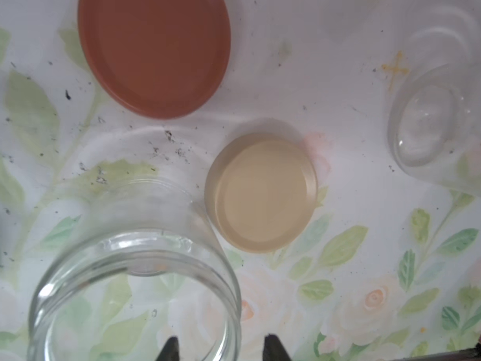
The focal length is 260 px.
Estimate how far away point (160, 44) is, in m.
0.151
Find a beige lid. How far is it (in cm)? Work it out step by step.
Location: (261, 184)
Endpoints: (237, 247), (283, 139)
Span in pixels = √((283 - 237)² + (247 - 139)²) = 117 px
Physical span ≈ 8.3 cm
Depth = focal length × physical span / span in pixels = 260 × 8.3 / 117 = 18.4 cm
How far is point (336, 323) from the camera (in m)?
0.284
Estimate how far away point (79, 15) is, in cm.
14.0
